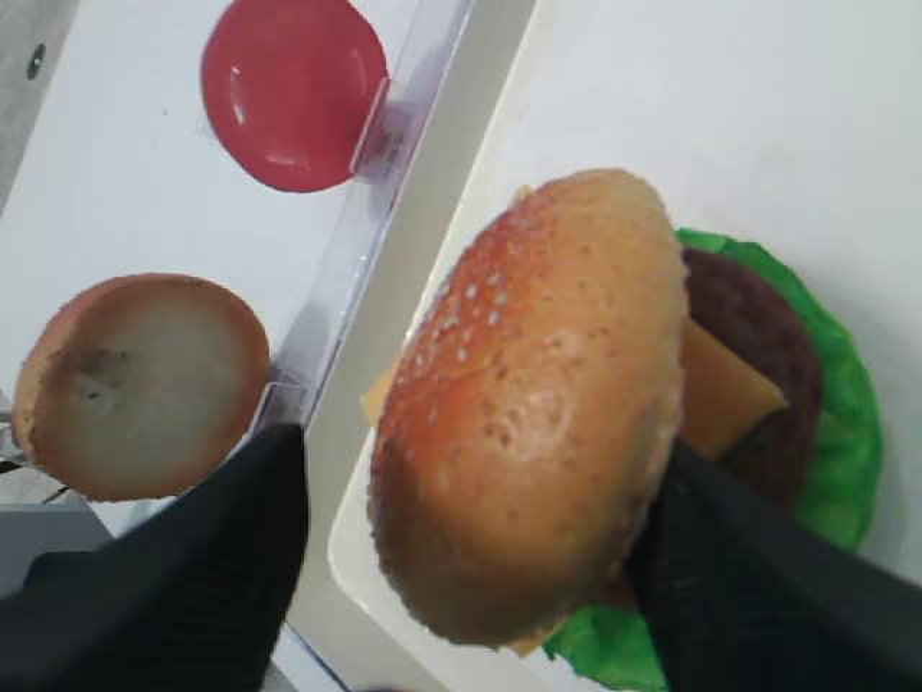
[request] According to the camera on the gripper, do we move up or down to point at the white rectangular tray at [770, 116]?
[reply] Up.
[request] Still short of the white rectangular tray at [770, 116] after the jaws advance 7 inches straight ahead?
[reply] Nope.
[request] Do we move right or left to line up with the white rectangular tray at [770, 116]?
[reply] Right.
